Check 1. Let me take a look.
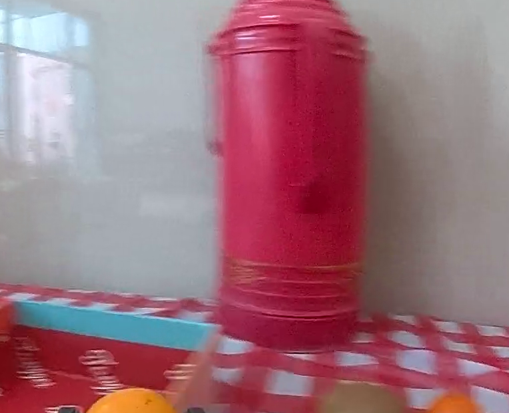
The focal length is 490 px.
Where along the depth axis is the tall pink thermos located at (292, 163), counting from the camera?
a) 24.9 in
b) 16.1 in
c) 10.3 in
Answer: b) 16.1 in
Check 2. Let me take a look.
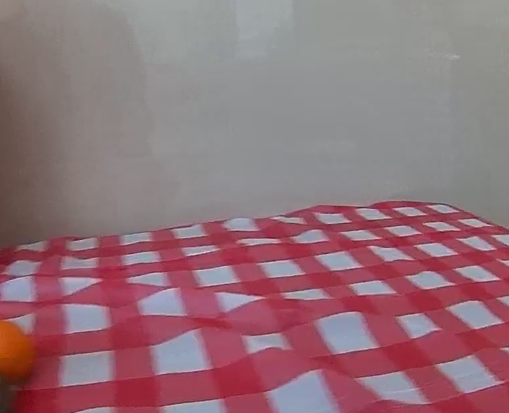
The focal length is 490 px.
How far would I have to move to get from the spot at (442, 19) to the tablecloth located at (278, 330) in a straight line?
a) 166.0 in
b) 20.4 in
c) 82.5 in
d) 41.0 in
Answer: b) 20.4 in
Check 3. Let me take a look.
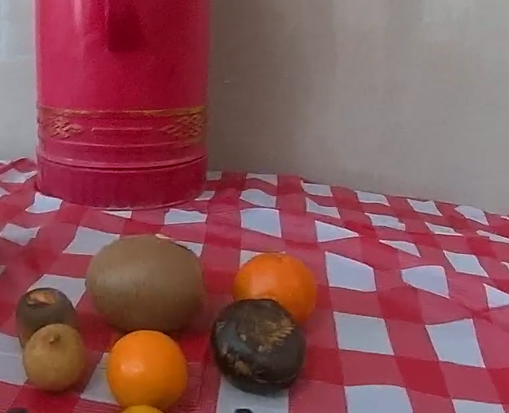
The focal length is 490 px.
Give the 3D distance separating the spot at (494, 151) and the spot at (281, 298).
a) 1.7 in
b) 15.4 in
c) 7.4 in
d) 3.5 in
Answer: b) 15.4 in
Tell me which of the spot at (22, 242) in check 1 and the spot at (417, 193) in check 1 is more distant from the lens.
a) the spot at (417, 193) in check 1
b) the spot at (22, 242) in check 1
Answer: b) the spot at (22, 242) in check 1
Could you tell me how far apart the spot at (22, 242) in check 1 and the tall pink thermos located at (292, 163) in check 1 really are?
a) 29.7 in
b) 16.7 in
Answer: b) 16.7 in
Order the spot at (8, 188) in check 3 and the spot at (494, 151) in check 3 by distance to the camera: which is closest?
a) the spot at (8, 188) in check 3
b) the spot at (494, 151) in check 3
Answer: a) the spot at (8, 188) in check 3
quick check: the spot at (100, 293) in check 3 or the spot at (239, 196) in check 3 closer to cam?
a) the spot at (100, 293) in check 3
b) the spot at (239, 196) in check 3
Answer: a) the spot at (100, 293) in check 3
